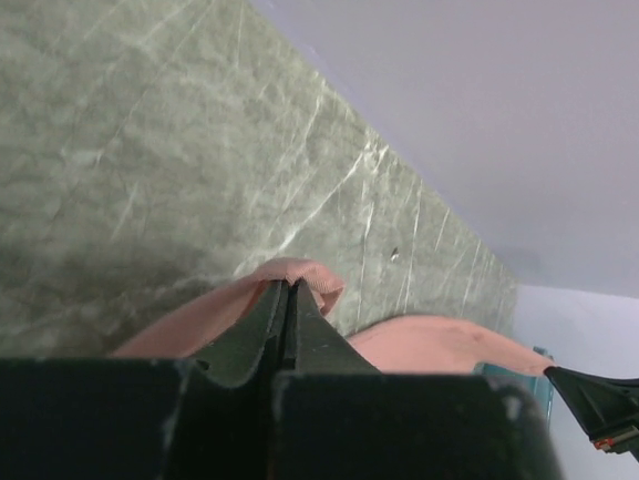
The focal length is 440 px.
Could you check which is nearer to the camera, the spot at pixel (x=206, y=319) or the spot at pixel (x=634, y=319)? The spot at pixel (x=206, y=319)
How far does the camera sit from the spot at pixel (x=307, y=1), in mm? 244 mm
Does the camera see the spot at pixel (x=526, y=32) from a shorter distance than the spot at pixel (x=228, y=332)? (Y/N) N
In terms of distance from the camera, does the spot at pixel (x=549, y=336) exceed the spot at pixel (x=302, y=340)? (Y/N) Y
